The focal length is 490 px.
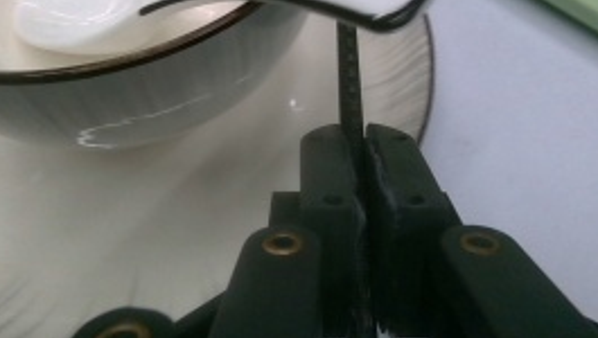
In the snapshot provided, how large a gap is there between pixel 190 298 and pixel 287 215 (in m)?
0.06

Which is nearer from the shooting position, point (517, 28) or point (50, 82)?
point (50, 82)

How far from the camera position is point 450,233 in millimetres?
74

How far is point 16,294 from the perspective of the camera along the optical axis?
0.13 metres

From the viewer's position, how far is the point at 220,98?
0.11 m

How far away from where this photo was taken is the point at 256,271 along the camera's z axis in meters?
0.07

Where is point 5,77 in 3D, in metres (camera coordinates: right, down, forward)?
(-0.049, -0.015, 0.081)

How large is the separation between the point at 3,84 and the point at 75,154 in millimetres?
71

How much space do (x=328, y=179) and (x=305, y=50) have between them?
9.3 centimetres

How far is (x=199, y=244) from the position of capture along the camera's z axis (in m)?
0.14

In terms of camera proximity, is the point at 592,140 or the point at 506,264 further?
the point at 592,140

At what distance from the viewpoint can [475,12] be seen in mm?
189

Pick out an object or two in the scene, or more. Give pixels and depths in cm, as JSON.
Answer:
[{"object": "chopstick", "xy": [348, 79], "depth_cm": 10.9}]

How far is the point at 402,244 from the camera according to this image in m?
0.08

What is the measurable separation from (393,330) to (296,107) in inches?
3.57

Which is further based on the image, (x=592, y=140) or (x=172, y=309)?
(x=592, y=140)

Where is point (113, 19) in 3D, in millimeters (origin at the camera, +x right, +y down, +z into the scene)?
(-53, -43, 138)

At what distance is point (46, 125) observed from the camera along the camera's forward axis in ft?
0.31
